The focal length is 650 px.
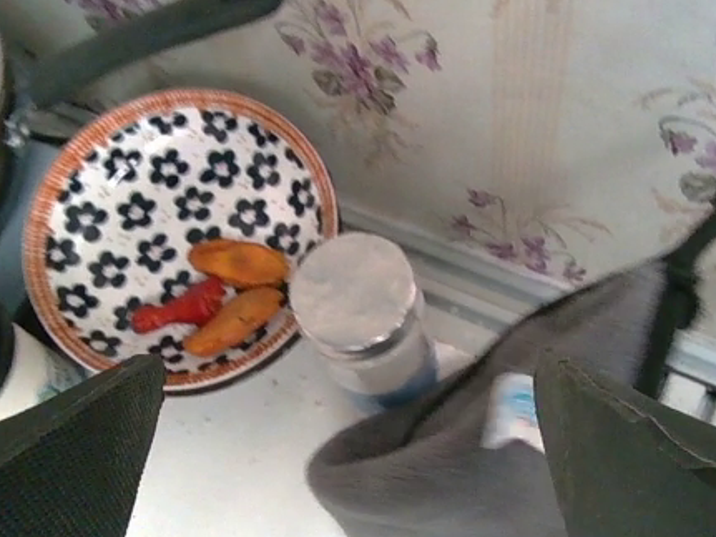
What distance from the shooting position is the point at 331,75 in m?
0.421

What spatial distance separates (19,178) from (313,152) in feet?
0.664

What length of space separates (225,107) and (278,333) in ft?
0.528

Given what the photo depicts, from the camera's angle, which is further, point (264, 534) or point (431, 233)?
point (431, 233)

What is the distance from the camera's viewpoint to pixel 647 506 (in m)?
0.092

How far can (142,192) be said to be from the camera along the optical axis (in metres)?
0.456

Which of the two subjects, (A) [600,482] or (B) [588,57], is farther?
(B) [588,57]

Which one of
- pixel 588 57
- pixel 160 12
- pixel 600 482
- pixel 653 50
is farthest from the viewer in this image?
pixel 160 12

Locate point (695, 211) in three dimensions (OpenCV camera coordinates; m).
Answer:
(0.183, -0.030, 0.356)

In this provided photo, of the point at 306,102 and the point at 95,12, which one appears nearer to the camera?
the point at 306,102

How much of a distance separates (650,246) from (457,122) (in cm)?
13.8

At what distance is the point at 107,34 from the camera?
382 mm

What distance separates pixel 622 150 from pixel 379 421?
0.627 ft

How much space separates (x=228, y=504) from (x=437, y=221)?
248 millimetres

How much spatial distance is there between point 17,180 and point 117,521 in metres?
0.380

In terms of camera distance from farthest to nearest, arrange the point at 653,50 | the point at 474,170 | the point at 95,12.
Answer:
the point at 95,12 > the point at 474,170 > the point at 653,50

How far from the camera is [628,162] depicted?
35.2 centimetres

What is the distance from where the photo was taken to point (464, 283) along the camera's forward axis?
479 millimetres

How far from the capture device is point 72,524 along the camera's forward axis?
0.103m

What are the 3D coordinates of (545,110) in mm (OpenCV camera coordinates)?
(100, -84, 353)

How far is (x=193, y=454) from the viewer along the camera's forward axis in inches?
16.36

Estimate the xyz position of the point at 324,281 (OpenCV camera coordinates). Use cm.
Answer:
(-1.5, 0.6, 28.4)

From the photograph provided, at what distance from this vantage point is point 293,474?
0.397 meters
